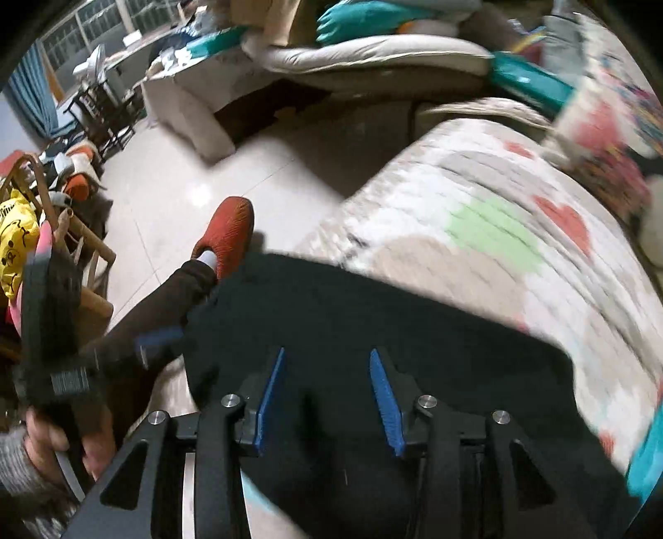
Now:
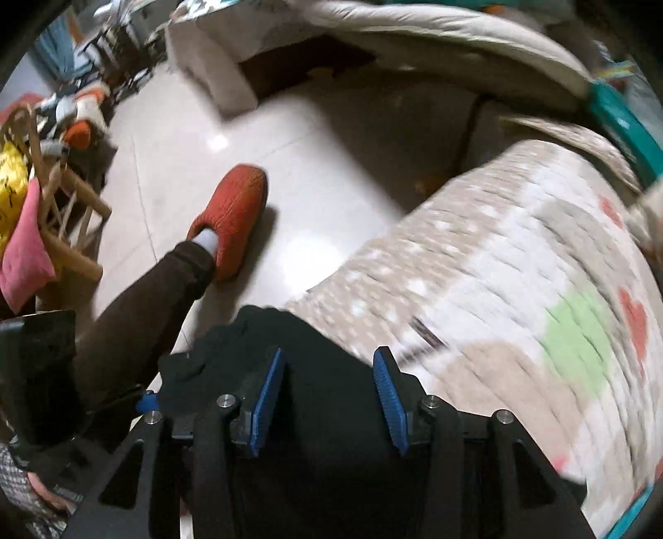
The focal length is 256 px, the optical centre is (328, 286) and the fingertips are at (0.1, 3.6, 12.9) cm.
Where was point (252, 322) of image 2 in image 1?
[249, 268]
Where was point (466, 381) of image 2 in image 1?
[392, 263]
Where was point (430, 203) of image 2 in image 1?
[365, 184]
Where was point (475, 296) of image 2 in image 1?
[389, 215]
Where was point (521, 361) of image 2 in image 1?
[431, 243]
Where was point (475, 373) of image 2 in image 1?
[396, 256]
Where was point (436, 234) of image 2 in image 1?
[364, 194]
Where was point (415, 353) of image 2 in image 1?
[353, 252]
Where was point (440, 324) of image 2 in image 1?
[366, 234]
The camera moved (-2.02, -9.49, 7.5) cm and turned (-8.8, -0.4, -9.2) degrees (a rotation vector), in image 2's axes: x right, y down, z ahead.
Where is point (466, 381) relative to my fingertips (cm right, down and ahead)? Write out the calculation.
Same point in image 1: (392, 263)
Lens distortion: too large to triangulate
Depth by eye ≈ 12.0 cm
Right of the camera ≈ 7.7 cm
Down from the camera ≈ 5.3 cm
From the fingertips = (right, down, depth) − fingertips = (7.7, 5.3, 12.0) − (0.1, 3.6, 12.9) = (7.6, 1.7, -0.9) cm
Between the fingers? no
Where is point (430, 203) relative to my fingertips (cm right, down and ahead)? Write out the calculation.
Same point in image 1: (365, 184)
Lens distortion: small
Without the rotation = (365, 184) rotated by (8.8, 0.4, 9.2) degrees = (390, 143)
Parallax in y = 143 − 203 = -60 px
Pixels from centre = 143 − 286 = -143 px
Depth = (focal length × move down − pixels from centre × move ahead) / parallax = (256 × (-9.49) − (-143) × 7.5) / (-60) = (-2429.44 − (-1072.5)) / (-60) = -1356.94 / (-60) = 22.6 cm
Right of the camera ≈ 10.0 cm
Down from the camera ≈ -8.1 cm
From the fingertips = (right, down, depth) − fingertips = (10.0, -8.1, 22.6) − (0.1, 3.6, 12.9) = (9.9, -11.7, 9.7) cm
Between the fingers? no
